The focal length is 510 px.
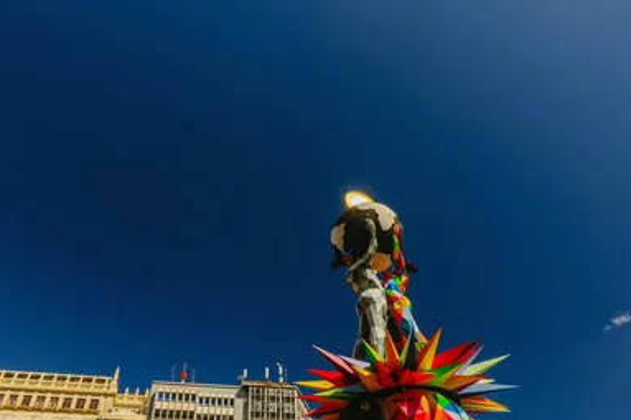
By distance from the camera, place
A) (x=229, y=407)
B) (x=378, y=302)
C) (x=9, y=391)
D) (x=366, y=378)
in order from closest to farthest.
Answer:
(x=366, y=378)
(x=378, y=302)
(x=9, y=391)
(x=229, y=407)

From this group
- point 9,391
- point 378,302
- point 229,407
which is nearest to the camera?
point 378,302

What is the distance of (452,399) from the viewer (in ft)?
43.1

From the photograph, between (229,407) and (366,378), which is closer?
(366,378)

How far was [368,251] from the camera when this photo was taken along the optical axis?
1662 cm

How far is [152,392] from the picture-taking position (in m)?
55.3

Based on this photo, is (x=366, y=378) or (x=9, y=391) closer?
(x=366, y=378)

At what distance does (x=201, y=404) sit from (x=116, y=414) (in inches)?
444

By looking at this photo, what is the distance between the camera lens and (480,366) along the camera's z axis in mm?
14001

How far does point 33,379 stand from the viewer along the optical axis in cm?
5033

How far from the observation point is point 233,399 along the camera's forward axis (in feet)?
188

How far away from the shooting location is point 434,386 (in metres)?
12.7

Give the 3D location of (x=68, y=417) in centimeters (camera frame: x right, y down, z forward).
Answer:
(-2409, 2034, 4639)

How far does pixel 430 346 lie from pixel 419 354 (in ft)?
1.26

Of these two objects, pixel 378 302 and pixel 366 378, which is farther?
pixel 378 302

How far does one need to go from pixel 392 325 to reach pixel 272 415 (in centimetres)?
4559

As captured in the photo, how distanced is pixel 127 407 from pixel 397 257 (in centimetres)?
4799

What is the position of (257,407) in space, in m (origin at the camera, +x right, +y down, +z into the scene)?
(-6.67, 22.96, 56.44)

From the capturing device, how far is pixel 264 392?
190ft

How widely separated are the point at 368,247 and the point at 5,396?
48001mm

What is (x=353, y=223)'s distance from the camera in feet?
56.8

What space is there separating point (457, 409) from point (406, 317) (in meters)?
3.64

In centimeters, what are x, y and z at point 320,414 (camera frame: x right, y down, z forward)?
(13, 576, 1380)
